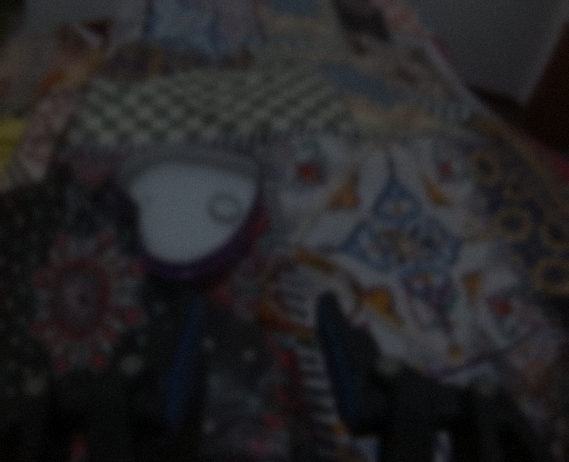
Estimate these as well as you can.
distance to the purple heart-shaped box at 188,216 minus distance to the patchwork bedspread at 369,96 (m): -0.148
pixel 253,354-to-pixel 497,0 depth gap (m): 1.067
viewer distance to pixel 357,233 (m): 0.243
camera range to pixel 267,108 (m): 0.275
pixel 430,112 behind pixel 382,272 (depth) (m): 0.208
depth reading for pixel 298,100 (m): 0.286
